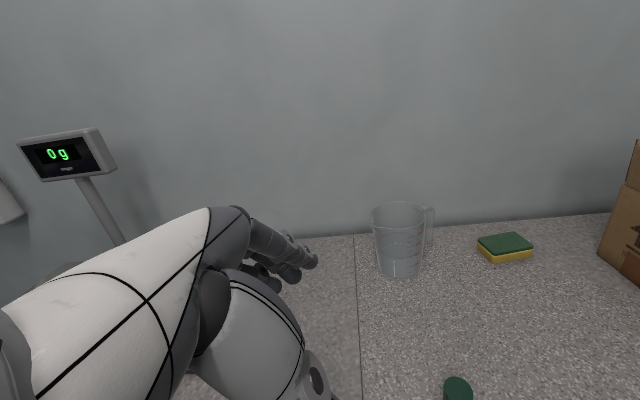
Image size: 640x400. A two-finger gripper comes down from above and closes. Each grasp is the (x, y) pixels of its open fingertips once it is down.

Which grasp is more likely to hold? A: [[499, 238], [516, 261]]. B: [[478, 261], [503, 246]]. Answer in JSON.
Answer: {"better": "A", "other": "finger_hits_object"}

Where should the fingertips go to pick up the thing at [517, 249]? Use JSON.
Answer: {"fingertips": [[472, 245], [511, 263]]}

